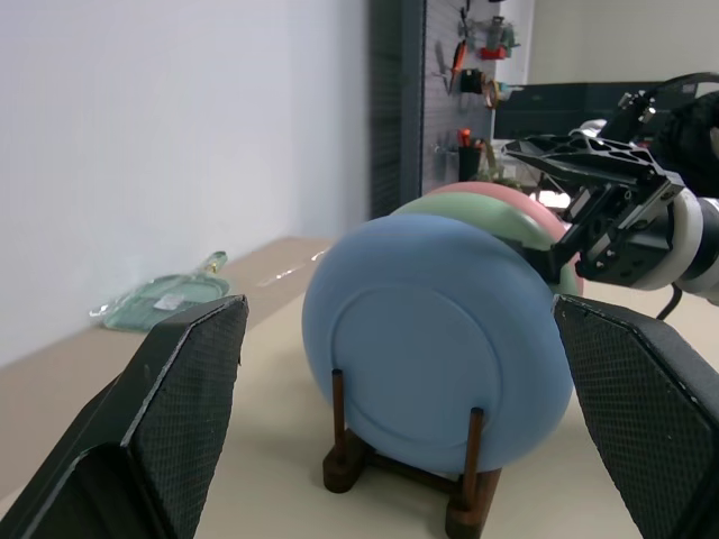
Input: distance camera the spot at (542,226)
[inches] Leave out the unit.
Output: 11.3
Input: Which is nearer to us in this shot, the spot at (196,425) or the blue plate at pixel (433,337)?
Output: spot at (196,425)
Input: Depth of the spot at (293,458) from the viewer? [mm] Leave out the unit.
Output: 346
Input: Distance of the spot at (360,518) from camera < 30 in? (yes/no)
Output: yes
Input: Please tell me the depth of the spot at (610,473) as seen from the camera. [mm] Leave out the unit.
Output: 79
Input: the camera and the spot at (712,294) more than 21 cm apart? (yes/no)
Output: yes
